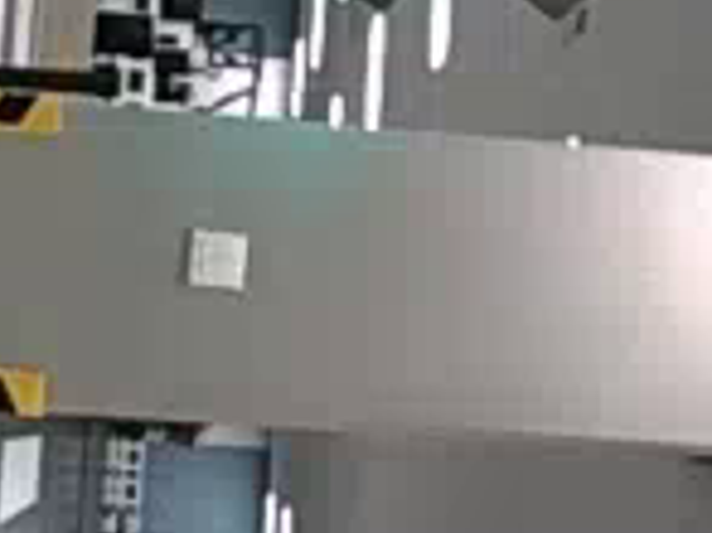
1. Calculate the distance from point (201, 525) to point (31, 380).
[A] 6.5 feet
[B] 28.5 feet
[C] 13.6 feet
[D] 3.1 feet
B
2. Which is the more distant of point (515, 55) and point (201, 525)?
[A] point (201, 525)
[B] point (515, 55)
A
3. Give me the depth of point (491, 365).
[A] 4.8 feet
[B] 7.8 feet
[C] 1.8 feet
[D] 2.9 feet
B
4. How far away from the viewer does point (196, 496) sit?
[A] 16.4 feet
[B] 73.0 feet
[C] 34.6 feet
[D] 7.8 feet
C
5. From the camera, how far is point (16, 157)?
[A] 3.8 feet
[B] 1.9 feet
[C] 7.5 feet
C
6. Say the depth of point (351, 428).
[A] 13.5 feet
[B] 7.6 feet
B
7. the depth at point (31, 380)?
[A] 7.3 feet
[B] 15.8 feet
A
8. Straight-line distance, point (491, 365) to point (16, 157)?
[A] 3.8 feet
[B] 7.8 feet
A
